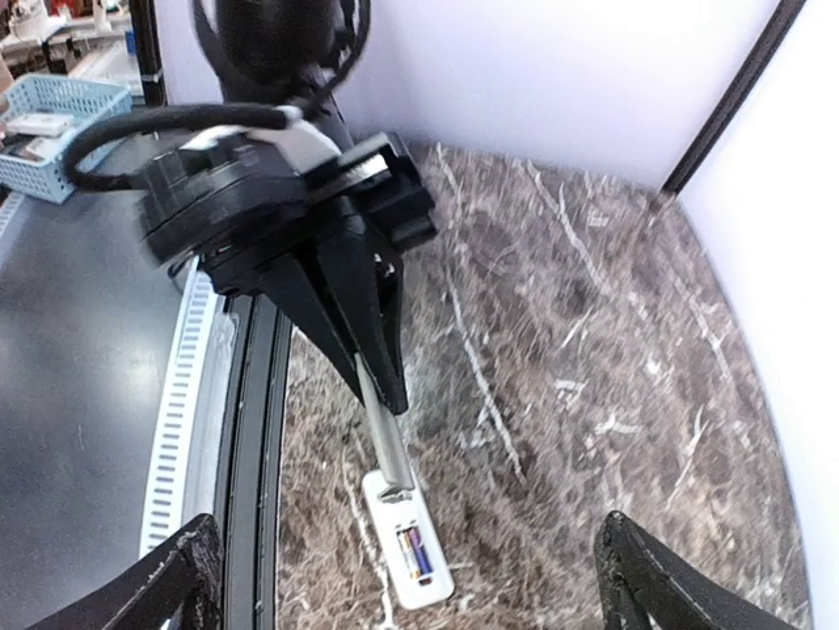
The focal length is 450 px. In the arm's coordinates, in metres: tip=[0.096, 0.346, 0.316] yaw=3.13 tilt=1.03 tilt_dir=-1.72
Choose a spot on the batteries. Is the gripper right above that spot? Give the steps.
Batteries: pixel (414, 551)
Going straight down, the gripper lands at: (336, 562)
Error right in the image ≈ 0.067 m
Error up in the image ≈ 0.011 m
Image right, in the arm's axes = (cos(yaw), sin(yaw)) = (cos(3.13), sin(3.13)) = (-1.000, 0.012)
Image up, in the arm's axes = (-sin(yaw), cos(yaw)) = (-0.012, -1.000)
Move = error right × image right + error up × image up = 0.067 × (-1.000, 0.012) + 0.011 × (-0.012, -1.000) = (-0.067, -0.010) m
Goal = tip + move = (0.096, 0.346) + (-0.067, -0.010) = (0.029, 0.336) m
Length of the move = √((-0.067)² + (-0.010)²) = 0.068 m
Lined up (within 0.02 m)? 0.068 ≥ 0.02, so no
